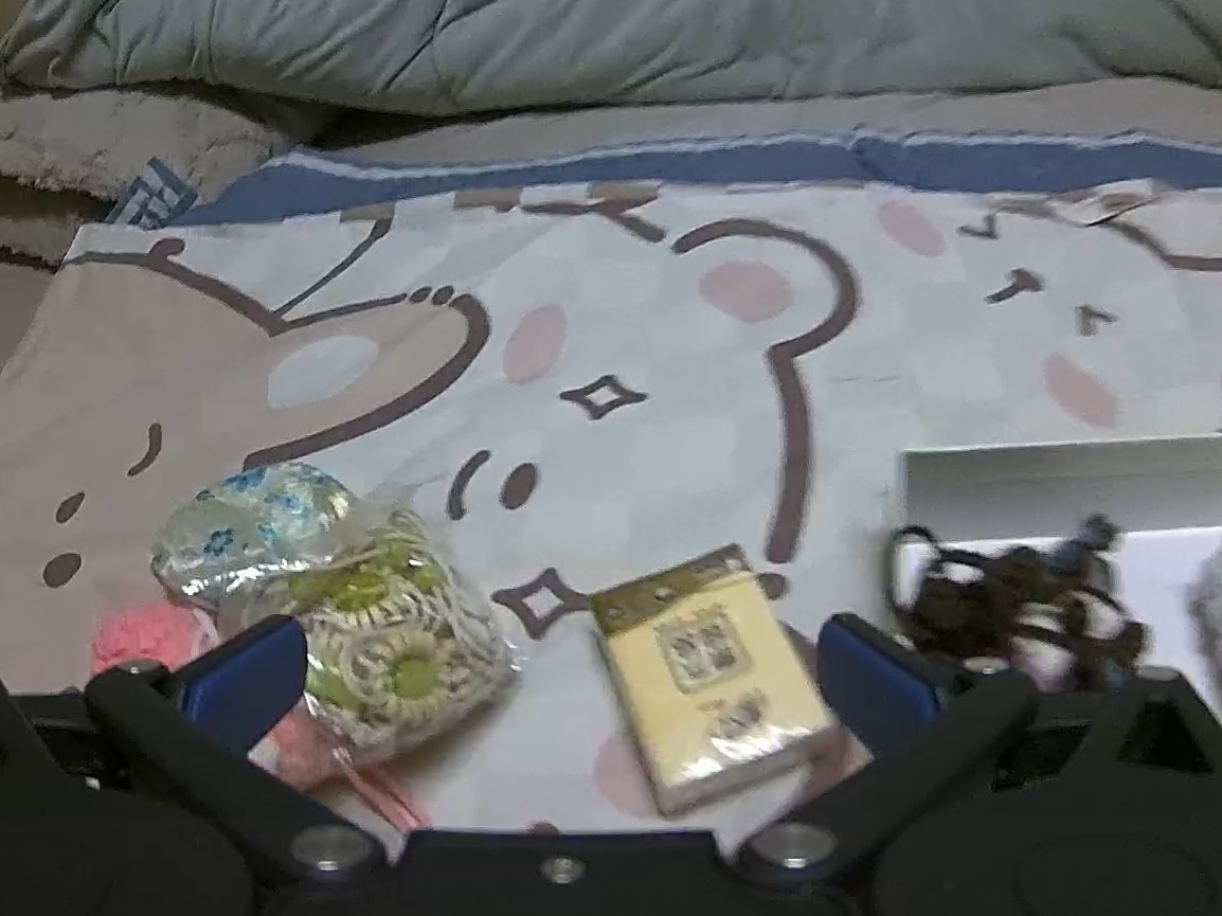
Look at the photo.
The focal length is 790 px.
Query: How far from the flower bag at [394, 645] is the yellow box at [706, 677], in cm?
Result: Roughly 9.3 cm in a straight line.
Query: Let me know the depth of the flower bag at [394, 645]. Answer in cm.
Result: 22.0 cm.
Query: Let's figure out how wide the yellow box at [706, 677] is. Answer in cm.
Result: Roughly 5.4 cm.
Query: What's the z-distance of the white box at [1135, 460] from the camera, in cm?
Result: It's about 22.4 cm away.
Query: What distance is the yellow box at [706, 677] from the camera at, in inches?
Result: The depth is 8.8 in.
